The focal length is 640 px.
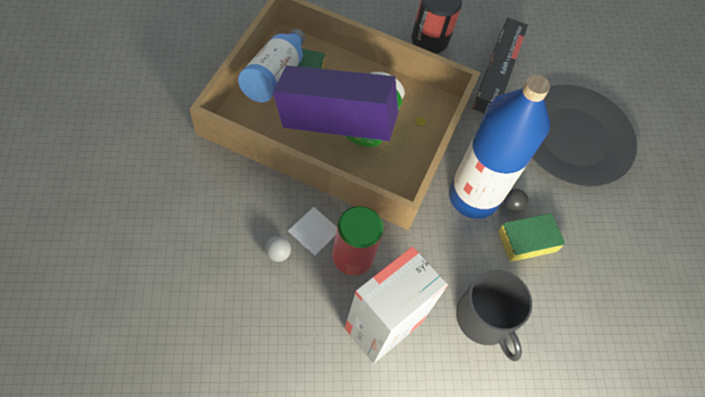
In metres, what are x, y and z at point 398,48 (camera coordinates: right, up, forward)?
(0.082, 0.268, 1.134)

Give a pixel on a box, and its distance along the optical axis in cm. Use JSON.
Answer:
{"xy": [393, 303], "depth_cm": 79.8}

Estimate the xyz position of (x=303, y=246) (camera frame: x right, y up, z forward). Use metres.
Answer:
(-0.079, -0.077, 1.016)

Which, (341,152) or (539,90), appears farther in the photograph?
(341,152)

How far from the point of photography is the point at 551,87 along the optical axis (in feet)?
3.900

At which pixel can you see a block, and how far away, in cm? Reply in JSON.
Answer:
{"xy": [337, 102], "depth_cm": 95.9}

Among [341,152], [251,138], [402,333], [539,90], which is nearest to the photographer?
[539,90]

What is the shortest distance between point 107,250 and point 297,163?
0.326 meters

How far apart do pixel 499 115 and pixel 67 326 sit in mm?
685

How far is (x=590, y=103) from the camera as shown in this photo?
1186mm

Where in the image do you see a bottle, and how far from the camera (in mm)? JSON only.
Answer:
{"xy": [501, 149], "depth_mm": 879}

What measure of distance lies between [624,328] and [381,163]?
1.535 feet

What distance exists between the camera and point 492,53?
48.01 inches

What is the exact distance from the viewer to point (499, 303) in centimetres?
99.9

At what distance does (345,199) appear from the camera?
1.053m

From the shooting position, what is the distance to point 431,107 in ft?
3.801

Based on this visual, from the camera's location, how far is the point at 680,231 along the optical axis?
109.2 cm

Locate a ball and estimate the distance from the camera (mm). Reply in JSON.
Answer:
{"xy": [516, 200], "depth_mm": 1048}

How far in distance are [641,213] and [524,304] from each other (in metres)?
0.316

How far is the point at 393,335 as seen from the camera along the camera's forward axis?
32.84 inches

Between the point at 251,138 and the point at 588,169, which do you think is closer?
the point at 251,138
